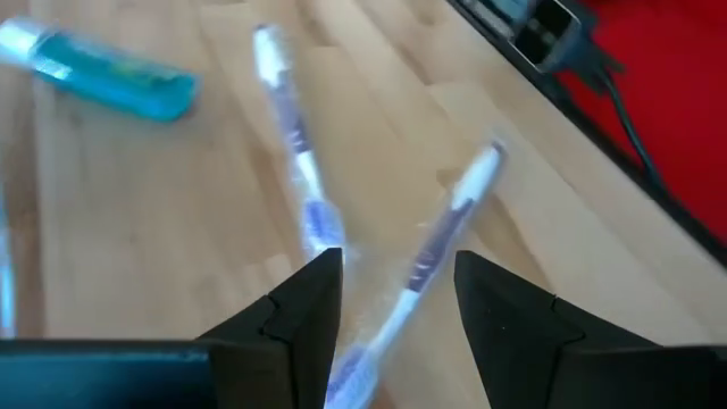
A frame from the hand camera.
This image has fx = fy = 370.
Input: I need to know which of the blue bottle at (138, 85) and the toothbrush at (354, 375) is closer to the gripper fingertips.
[a] the toothbrush [b] the blue bottle
Output: a
